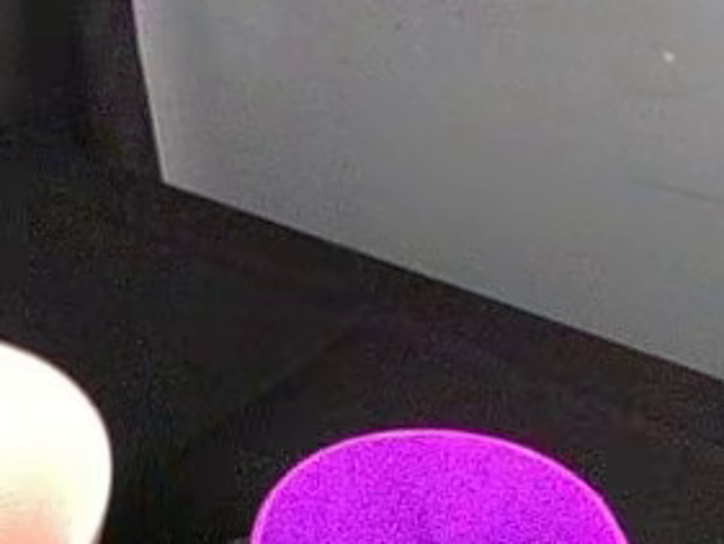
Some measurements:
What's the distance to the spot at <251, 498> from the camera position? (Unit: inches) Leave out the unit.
13.1
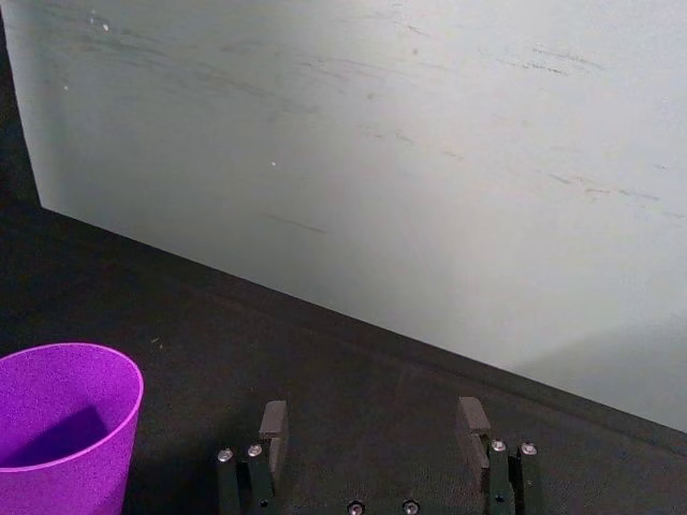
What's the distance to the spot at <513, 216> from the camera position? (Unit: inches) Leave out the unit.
24.6
